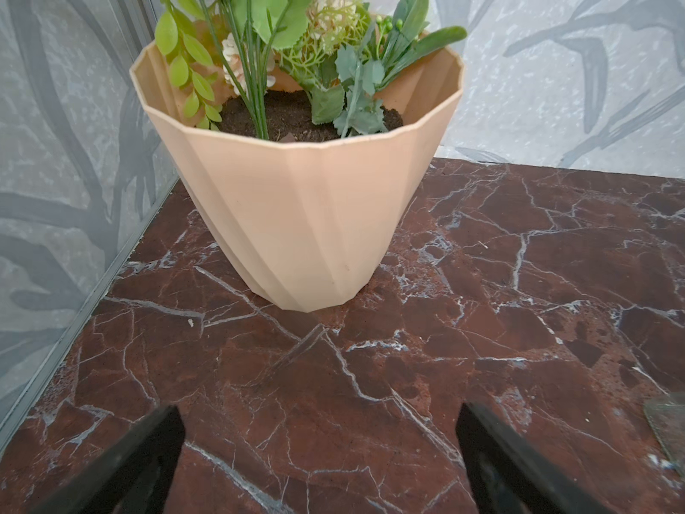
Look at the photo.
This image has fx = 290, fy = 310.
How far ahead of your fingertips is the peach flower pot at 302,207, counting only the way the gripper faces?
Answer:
8.0 cm.
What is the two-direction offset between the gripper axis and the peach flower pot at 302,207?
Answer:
Left by 0.9 cm; up by 4.2 cm.
